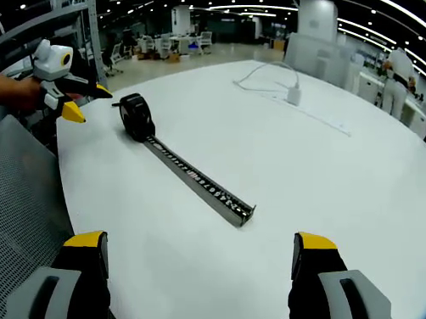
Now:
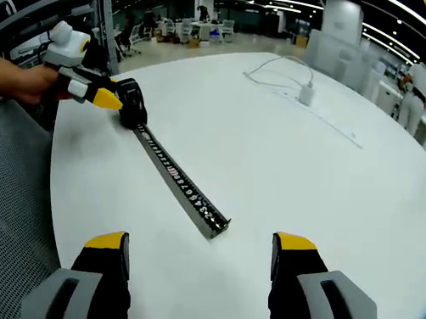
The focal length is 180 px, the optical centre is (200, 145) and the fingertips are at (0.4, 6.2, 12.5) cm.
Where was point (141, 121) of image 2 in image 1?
[150, 134]
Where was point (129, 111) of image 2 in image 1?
[137, 125]
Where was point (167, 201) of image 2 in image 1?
[192, 201]
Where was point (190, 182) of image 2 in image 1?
[211, 181]
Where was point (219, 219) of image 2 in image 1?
[245, 208]
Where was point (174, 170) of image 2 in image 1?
[193, 173]
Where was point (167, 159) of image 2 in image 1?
[184, 164]
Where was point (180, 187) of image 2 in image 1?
[203, 186]
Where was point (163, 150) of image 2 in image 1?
[178, 157]
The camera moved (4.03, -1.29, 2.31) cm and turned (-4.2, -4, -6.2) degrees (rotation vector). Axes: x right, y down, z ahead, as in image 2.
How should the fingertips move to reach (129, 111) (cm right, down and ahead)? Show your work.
In image 1: (137, 125)
Lens distortion: too large to triangulate
Estimated depth: about 30.6 cm
Right of the camera: about -12.9 cm
Down from the camera: about -6.2 cm
Offset = (right, down, depth) - fingertips = (-12.9, -6.2, 30.6) - (0.4, 6.2, 12.5) = (-13.3, -12.4, 18.1) cm
Between the fingers? no
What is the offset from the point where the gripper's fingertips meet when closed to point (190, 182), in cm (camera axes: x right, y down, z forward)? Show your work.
In image 1: (211, 181)
Lens distortion: small
With the camera's turn undone = (211, 181) rotated by (4.2, 4, 6.2) degrees = (220, 169)
Shift in x = 220 - 190 = 30 px
Pixels from centre = 220 - 200 = 20 px
Depth = (focal length * move right - pixels from centre * move ahead) / shift = (180 * 4.03 - 20 * 2.31) / 30 = (725.4 - 46.2) / 30 = 679.2 / 30 = 22.6 cm
Right of the camera: about -1.2 cm
Down from the camera: about 4.8 cm
Offset = (right, down, depth) - fingertips = (-1.2, 4.8, 22.6) - (0.4, 6.2, 12.5) = (-1.6, -1.4, 10.1) cm
Between the fingers? no
